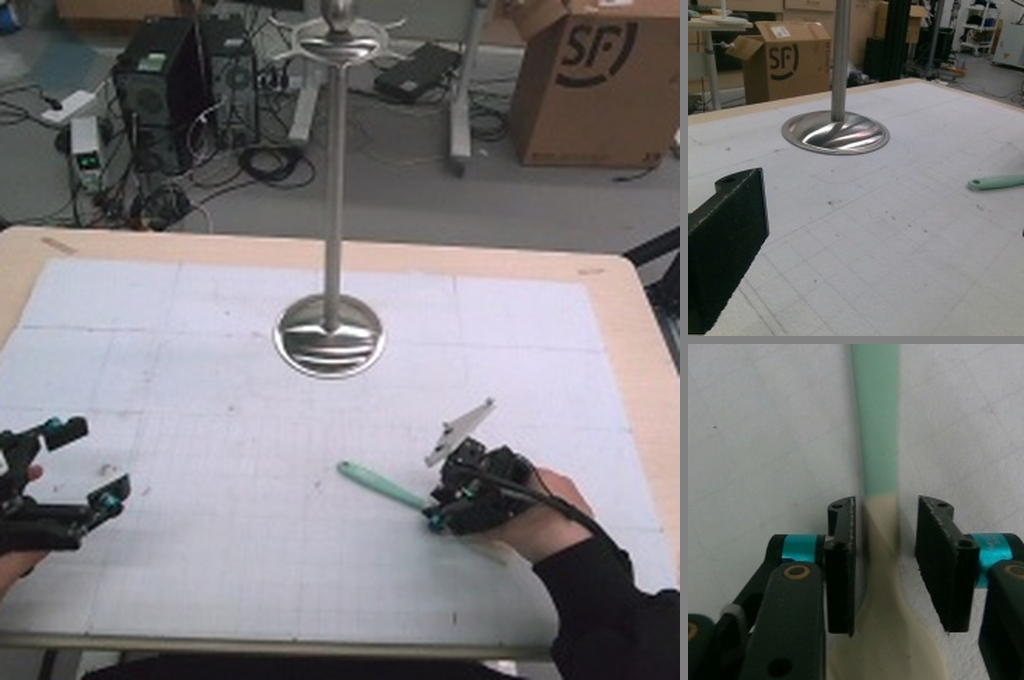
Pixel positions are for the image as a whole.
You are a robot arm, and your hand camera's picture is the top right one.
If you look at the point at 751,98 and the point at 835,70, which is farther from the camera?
the point at 751,98

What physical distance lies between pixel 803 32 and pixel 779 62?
29.5 cm

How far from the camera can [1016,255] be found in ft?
0.802

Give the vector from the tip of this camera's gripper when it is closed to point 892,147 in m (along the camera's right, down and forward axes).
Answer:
(0.038, -0.036, 0.305)

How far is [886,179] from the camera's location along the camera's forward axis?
33.7 centimetres

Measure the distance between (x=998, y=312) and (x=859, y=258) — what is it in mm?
100

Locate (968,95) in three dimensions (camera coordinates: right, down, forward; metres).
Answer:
(0.283, -0.181, 0.752)

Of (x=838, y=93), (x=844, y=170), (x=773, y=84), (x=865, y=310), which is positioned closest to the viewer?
(x=865, y=310)

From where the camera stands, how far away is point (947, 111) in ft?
1.986

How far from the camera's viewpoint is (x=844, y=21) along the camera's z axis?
0.368m

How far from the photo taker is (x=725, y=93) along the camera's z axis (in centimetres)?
269.4

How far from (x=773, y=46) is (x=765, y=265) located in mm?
1786

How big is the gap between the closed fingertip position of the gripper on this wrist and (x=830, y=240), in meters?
0.143

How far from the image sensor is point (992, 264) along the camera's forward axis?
0.767ft

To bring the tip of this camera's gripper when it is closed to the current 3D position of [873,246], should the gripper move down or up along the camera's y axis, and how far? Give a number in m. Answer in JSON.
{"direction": "down", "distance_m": 0.055}

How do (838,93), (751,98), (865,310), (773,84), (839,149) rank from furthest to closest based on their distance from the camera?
(751,98) → (773,84) → (838,93) → (839,149) → (865,310)

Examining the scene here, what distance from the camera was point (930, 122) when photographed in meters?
0.528

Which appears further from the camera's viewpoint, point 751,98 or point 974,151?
point 751,98

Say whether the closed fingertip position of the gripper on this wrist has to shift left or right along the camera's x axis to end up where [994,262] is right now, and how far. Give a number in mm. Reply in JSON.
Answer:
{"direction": "right", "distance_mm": 96}

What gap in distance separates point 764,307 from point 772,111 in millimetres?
374

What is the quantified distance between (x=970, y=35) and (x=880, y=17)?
1.591m

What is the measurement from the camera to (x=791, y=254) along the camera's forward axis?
226 mm

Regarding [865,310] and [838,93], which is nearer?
[865,310]

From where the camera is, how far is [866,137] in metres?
0.417

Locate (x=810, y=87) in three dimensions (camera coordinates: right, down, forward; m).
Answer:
(-0.307, -0.546, 2.072)

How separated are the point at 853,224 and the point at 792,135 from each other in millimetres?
193

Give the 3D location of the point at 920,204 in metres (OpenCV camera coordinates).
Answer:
(0.064, 0.037, 0.299)
